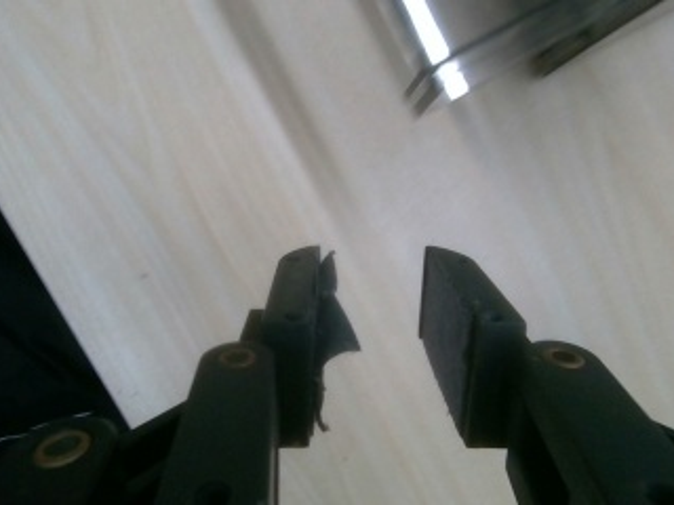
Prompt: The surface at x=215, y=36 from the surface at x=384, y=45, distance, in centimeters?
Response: About 7.3 cm.

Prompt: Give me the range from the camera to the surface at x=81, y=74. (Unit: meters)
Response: About 0.191 m.

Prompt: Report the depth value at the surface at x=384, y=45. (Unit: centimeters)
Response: About 20.3 cm.

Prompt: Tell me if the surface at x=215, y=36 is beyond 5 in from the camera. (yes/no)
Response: Yes.

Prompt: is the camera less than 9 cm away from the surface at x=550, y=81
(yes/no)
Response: No.

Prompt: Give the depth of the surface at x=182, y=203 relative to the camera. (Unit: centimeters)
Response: About 19.8 cm.

